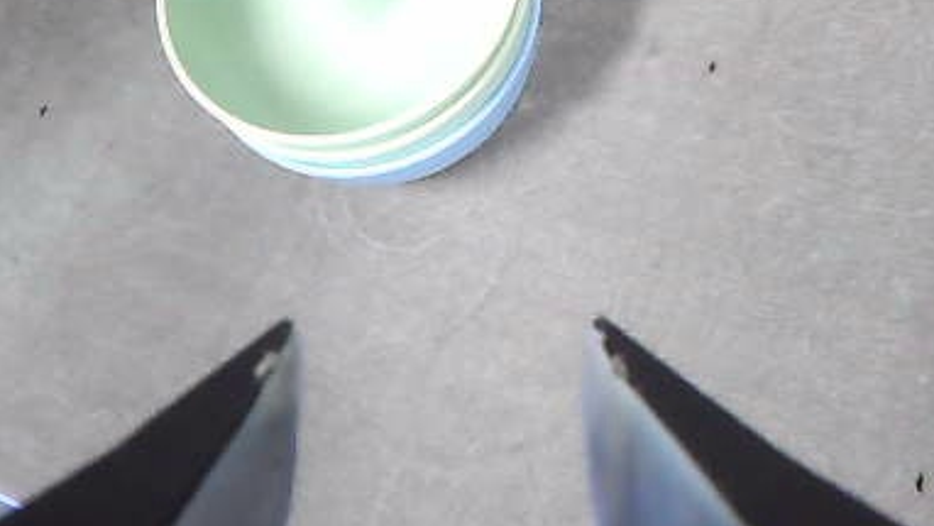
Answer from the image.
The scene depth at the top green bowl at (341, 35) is 45.6 cm.
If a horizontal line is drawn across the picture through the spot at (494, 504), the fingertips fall above it.
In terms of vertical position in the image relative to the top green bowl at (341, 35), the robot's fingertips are further down.
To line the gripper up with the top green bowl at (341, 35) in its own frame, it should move 4.2 cm left and 5.4 cm down.
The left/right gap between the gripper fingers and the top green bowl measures 4.2 cm left.
